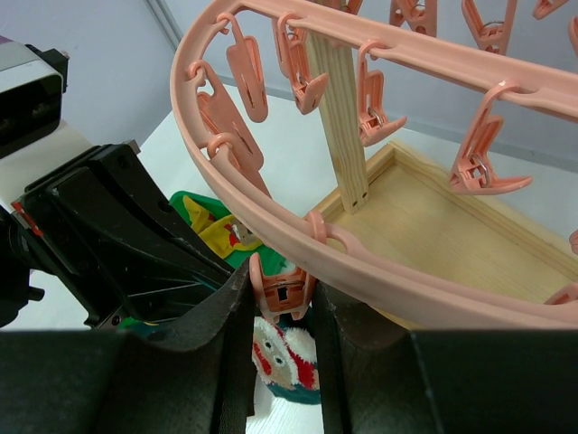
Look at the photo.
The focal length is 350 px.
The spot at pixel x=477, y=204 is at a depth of 0.514 meters.
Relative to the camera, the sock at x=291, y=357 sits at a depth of 0.189 meters.
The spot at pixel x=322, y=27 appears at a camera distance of 0.192 meters.
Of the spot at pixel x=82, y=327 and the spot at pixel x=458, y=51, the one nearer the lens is the spot at pixel x=458, y=51.
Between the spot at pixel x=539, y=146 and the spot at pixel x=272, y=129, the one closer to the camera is the spot at pixel x=539, y=146.
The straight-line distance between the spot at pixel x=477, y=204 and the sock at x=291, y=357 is 0.436 meters.
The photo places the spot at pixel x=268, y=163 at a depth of 0.704 meters.
